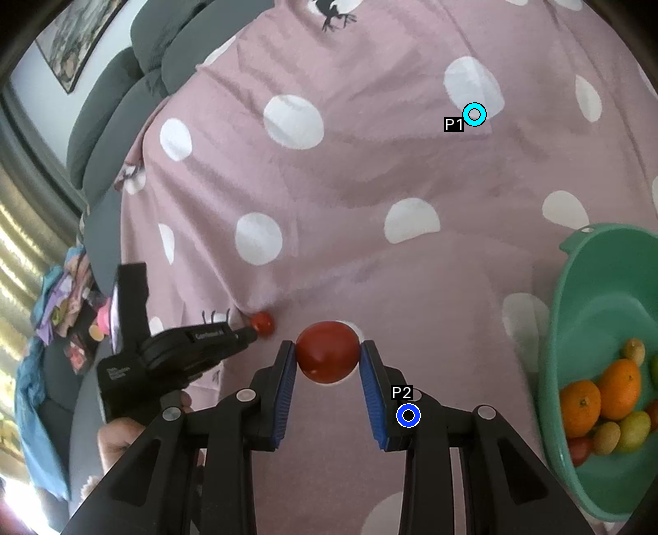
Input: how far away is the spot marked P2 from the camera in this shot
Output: Somewhere near 7.1 centimeters.
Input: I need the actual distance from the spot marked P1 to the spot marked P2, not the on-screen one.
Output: Approximately 27.8 centimeters.
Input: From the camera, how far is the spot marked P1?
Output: That's 18.8 centimeters.
